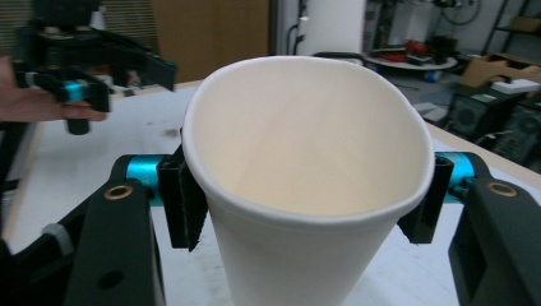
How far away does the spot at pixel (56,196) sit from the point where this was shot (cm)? Estimated at 29.1 centimeters.
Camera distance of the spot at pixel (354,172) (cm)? That's 9.9 centimeters.
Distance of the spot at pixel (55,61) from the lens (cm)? It's about 22.8 centimeters away.
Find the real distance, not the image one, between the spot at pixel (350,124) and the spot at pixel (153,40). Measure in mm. Approximately 1971 millimeters.
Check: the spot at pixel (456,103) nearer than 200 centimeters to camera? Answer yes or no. Yes.
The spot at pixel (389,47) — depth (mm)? It's 2684 millimeters away.
